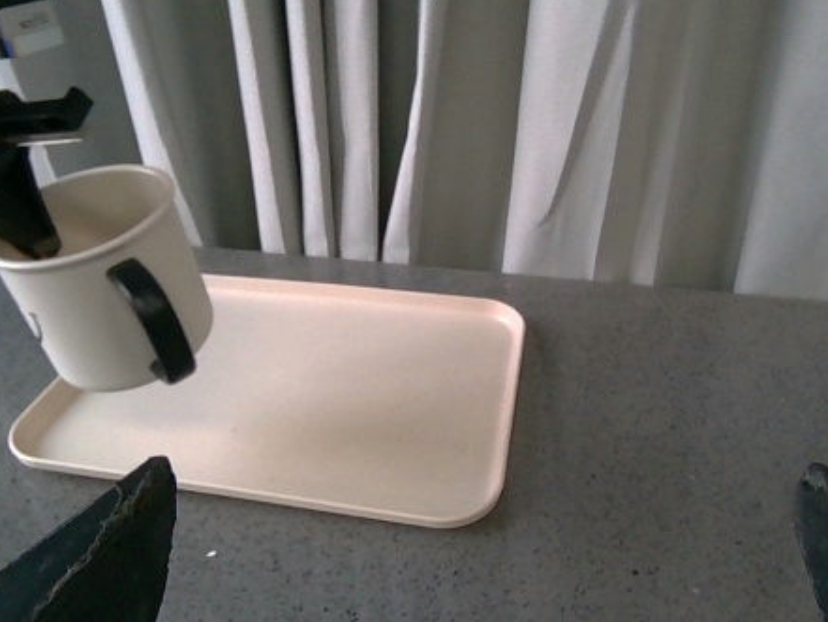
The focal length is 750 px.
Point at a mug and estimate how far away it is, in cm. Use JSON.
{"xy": [117, 307], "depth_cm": 34.1}
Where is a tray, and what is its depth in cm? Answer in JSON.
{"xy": [359, 401], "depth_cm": 49.8}
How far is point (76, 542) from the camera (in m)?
0.079
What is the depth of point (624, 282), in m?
0.629
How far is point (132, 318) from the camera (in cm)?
34.8
